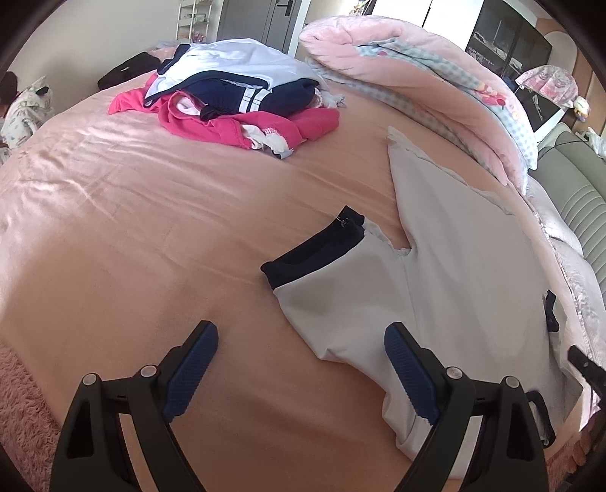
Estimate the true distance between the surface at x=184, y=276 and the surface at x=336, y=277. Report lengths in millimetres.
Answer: Roughly 90 millimetres.
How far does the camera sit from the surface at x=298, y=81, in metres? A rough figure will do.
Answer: Roughly 0.25 metres.
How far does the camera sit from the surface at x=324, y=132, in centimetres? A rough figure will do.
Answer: Roughly 29 centimetres.
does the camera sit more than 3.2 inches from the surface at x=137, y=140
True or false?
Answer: True.
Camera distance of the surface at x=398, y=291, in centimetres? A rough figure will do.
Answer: Roughly 15 centimetres.
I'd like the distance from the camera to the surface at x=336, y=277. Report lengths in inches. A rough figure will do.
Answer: Roughly 5 inches.
